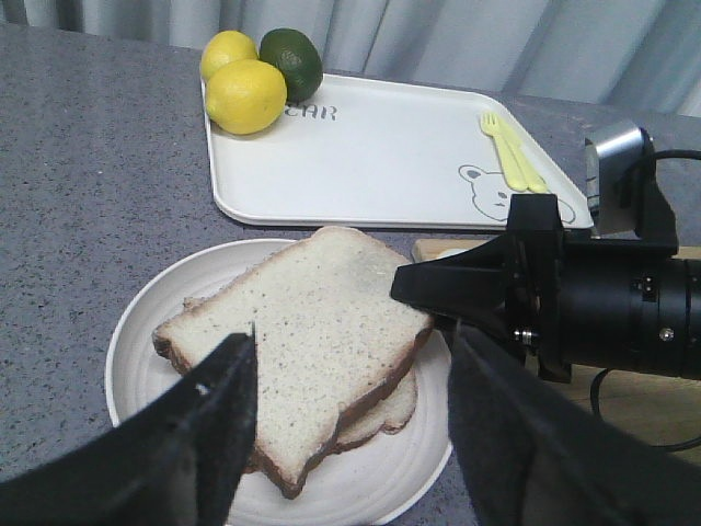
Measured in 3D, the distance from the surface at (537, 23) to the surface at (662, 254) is 56.7 centimetres.
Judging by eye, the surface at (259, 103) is 47.8 centimetres from the camera.
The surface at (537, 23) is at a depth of 72.1 centimetres.
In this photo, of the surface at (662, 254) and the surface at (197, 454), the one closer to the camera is the surface at (197, 454).
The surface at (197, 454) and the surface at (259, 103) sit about 43.3 centimetres from each other.
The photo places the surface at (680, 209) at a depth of 61.3 centimetres.
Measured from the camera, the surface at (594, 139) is 27.7 centimetres away.
